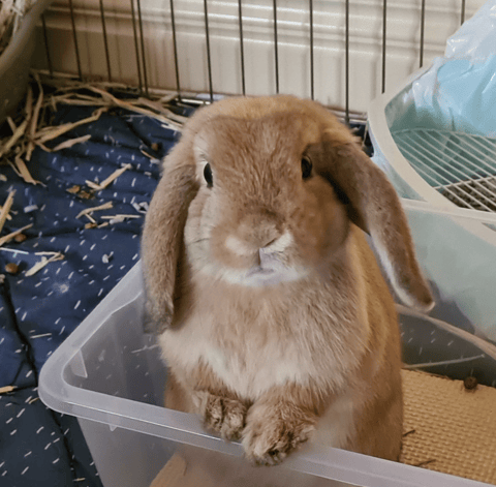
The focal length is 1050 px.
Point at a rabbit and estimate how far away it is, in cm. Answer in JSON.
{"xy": [280, 281], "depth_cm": 53.3}
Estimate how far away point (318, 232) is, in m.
0.528
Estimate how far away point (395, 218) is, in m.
0.545
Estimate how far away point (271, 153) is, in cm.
51.8
